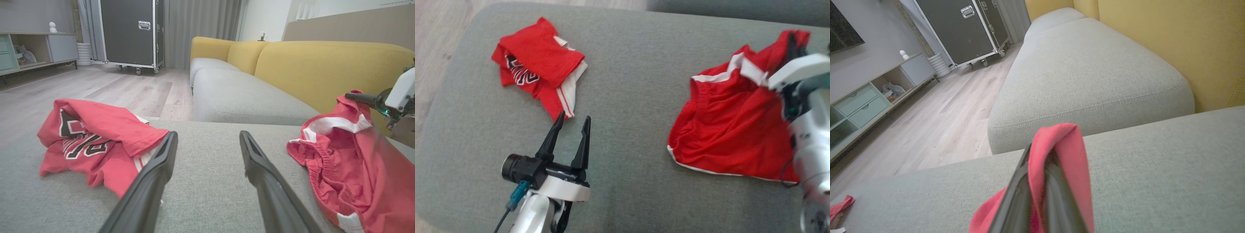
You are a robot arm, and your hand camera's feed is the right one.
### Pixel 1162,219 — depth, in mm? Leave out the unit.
147

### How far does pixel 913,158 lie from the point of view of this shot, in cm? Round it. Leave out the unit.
111

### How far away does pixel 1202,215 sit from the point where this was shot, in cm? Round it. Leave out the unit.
14

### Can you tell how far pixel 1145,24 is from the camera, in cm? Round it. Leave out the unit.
54

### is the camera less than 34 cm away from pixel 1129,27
no

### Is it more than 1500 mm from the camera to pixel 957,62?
yes

